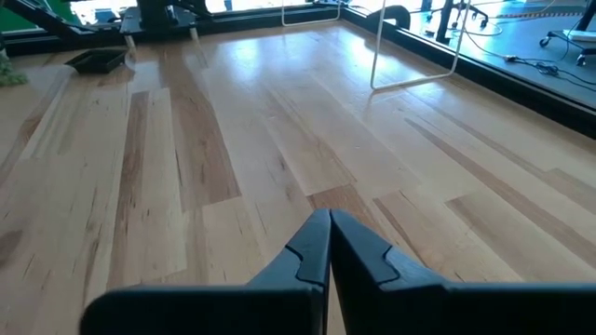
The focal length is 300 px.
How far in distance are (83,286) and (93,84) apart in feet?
1.060

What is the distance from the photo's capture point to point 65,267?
182mm

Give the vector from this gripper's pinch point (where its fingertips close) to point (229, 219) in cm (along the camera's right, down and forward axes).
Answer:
(-6.2, 1.7, 10.2)

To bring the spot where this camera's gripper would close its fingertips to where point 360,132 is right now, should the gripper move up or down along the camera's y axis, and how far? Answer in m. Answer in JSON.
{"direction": "up", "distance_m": 0.053}

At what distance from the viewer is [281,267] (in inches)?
2.55

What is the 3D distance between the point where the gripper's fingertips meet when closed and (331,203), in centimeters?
11.3

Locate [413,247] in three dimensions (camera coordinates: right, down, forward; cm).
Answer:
(6.8, 5.0, 19.0)

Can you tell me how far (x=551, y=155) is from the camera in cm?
26.4

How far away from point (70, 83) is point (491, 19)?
4.282m

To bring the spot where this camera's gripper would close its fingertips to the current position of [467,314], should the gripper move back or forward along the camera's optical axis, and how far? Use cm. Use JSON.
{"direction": "back", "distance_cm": 7.4}

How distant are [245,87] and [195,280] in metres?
0.265

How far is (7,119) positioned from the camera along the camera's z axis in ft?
1.061

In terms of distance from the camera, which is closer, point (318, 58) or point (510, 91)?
point (510, 91)

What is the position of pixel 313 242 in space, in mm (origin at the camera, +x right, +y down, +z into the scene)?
(2, 19, 77)

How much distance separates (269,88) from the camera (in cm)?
37.8

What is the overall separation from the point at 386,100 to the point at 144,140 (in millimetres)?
259

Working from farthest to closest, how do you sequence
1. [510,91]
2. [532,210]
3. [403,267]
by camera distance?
[510,91], [532,210], [403,267]

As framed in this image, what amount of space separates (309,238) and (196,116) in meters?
0.281

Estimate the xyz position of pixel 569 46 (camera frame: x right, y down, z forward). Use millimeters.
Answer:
(2583, -1191, 2939)

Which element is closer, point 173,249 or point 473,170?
point 173,249

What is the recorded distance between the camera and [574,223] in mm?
204

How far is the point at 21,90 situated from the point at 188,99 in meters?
0.223

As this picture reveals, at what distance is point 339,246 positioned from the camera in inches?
3.39

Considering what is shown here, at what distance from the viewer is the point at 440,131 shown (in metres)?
0.296

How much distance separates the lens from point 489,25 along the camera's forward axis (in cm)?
348.1

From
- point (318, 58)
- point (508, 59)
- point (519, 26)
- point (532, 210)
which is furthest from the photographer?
point (519, 26)

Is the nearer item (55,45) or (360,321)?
(360,321)
